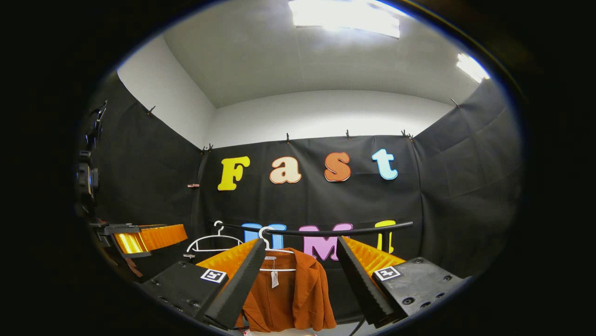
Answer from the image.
Camera distance of the point at (183,148) in m? No need to be exact. Just the number.

1.0

Is the distance from the camera to the point at (328,210) smaller than the distance from the camera to the point at (363,85)?

Yes

Depth of the point at (382,187) from the viewer in m? No need to be exact. Just the number.

0.9

The point at (315,67) — depth in m? No need to be exact. Just the number.

1.6

Need depth of the point at (250,141) from the camera. Answer in m. No need to be exact. Just the number.

1.7

what depth is the point at (283,115) at
Answer in m. No need to be exact. Just the number.

1.9

